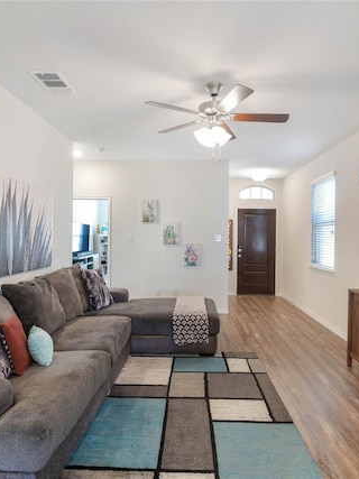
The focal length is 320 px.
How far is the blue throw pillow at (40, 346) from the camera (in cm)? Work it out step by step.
Edge pixels: (36, 326), (44, 366)
Physical size ≈ 27.6 cm
Size in pixels = √((44 - 36)² + (366 - 326)²) = 41 px
Depth = focal length · physical size / size in pixels = 320 · 27.6 / 41 = 215.4 cm
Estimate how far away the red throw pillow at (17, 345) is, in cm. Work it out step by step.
Edge pixels: (9, 318), (25, 371)
Physical size ≈ 36.1 cm
Size in pixels = √((25 - 9)² + (371 - 318)²) = 55 px
Depth = focal length · physical size / size in pixels = 320 · 36.1 / 55 = 210.0 cm
